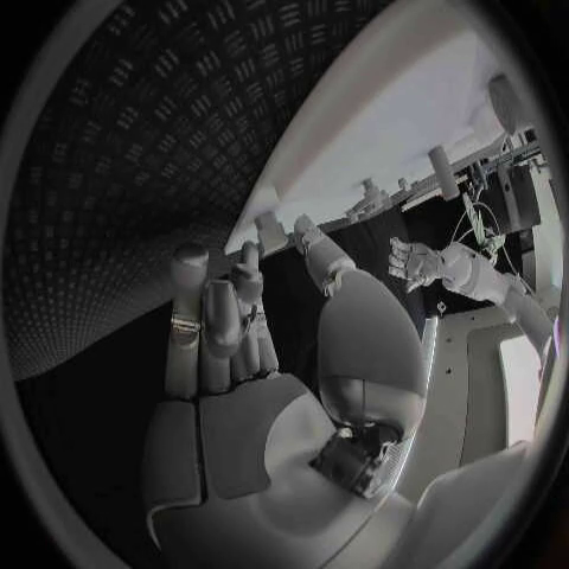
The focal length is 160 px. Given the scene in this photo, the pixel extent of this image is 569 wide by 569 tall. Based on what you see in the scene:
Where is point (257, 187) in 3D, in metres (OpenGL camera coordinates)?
(-0.014, 0.047, -0.090)

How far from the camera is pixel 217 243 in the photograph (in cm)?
14.8

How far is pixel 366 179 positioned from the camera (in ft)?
0.340

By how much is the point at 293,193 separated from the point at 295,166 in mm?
16

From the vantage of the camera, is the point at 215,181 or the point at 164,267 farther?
the point at 164,267

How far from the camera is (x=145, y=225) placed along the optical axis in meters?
0.067

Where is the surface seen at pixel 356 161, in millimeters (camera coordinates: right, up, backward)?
(42, 54, -72)

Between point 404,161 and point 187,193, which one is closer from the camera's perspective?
point 187,193

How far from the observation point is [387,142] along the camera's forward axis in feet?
0.198

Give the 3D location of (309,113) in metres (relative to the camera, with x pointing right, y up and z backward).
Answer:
(0.012, 0.054, -0.049)

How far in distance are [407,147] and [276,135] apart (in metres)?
0.086

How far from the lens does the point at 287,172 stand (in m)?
0.072

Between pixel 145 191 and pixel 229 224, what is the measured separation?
79mm

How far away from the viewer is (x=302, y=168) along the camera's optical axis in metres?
0.065

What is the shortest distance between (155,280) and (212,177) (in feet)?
0.411

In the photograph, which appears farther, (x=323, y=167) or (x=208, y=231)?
(x=208, y=231)

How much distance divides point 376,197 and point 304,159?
73mm

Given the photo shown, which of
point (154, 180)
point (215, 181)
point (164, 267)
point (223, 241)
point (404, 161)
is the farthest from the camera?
point (223, 241)

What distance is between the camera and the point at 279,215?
0.144 m

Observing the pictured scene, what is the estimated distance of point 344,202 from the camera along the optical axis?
0.197m

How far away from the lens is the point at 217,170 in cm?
6.6

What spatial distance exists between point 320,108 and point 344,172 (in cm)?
4.1

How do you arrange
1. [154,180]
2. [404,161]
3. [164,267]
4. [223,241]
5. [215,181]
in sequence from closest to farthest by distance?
[154,180] → [215,181] → [404,161] → [164,267] → [223,241]
